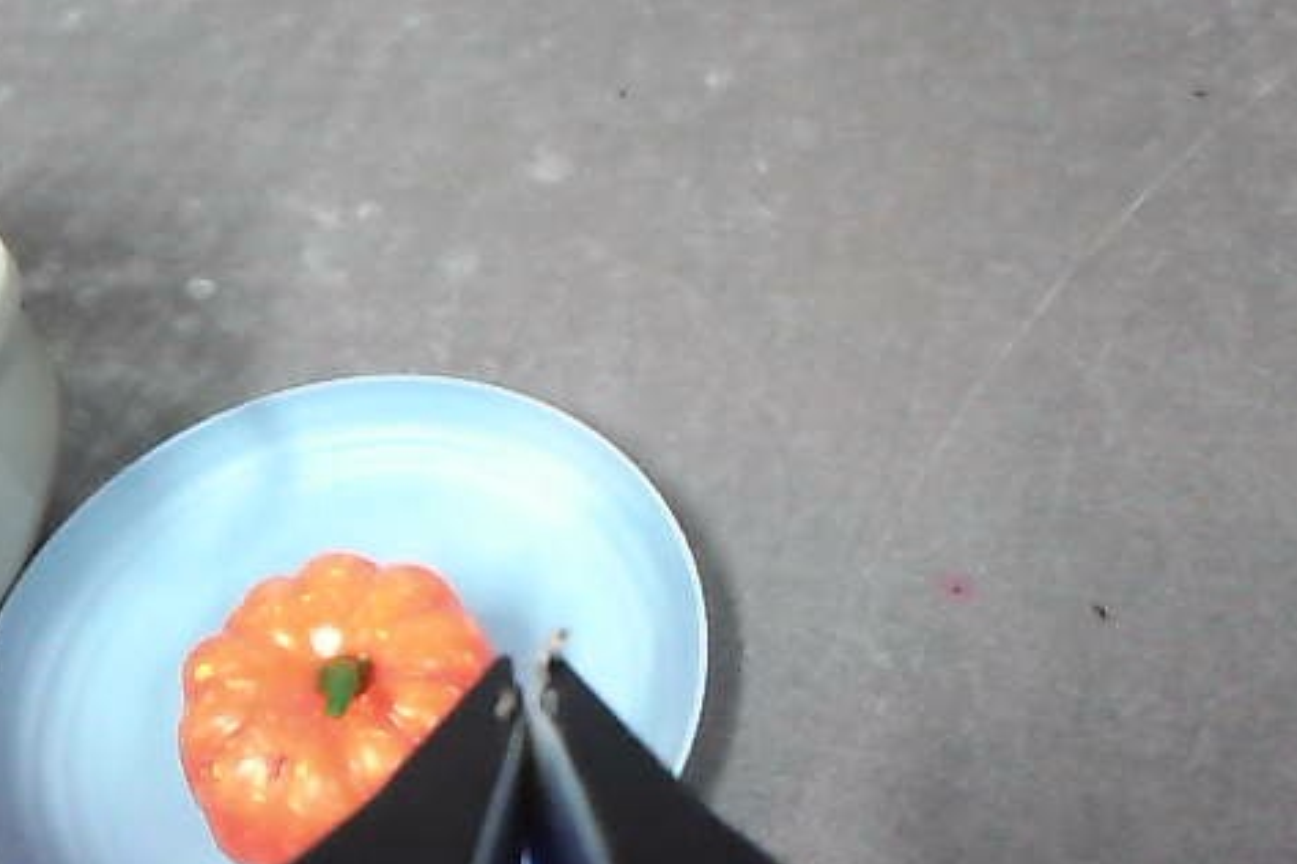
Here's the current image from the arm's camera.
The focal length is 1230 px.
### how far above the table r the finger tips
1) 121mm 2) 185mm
2

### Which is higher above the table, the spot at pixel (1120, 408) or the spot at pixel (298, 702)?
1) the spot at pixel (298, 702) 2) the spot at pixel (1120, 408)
1

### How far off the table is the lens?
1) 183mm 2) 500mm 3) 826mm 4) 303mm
4

